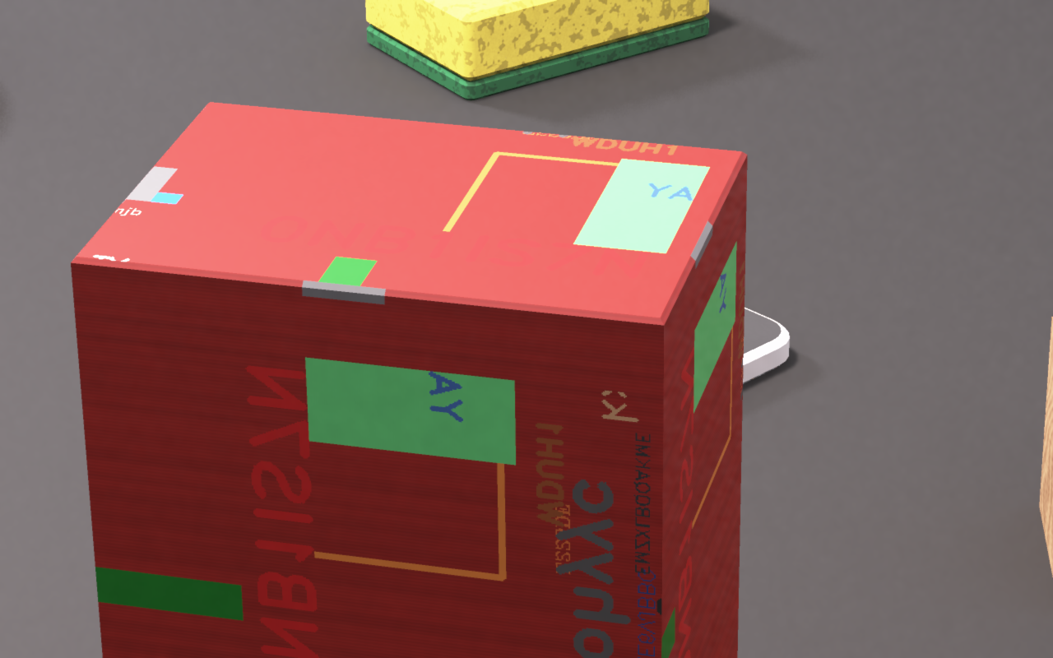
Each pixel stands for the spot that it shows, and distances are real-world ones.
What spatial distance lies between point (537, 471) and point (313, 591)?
0.046m

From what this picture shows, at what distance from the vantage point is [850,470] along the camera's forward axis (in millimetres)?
809

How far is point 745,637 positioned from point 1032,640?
0.207 ft

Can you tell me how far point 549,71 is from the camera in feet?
3.361

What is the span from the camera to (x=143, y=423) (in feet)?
1.742

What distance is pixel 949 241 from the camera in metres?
0.922

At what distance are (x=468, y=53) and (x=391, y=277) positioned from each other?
0.498 metres

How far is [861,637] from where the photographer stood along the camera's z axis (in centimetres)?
74.2

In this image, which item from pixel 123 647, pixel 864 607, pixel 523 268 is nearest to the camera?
pixel 523 268

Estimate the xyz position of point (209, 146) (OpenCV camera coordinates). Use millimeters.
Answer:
(-52, -30, 558)

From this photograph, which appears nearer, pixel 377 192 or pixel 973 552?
pixel 377 192

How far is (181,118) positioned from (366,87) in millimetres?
59

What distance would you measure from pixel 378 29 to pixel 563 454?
0.549 m

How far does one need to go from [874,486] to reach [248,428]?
0.304 metres

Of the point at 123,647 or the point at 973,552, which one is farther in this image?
the point at 973,552

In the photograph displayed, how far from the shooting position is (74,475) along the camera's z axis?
2.661 ft

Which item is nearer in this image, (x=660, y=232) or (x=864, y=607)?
(x=660, y=232)

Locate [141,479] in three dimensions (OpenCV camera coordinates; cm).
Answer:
(-6.1, 2.4, 53.6)

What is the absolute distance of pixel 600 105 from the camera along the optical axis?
3.309 feet

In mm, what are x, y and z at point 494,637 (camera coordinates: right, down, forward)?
(-5, 49, 532)

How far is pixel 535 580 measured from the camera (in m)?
0.525

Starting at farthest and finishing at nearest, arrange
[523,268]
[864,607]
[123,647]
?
[864,607], [123,647], [523,268]

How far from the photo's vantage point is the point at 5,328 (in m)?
0.882
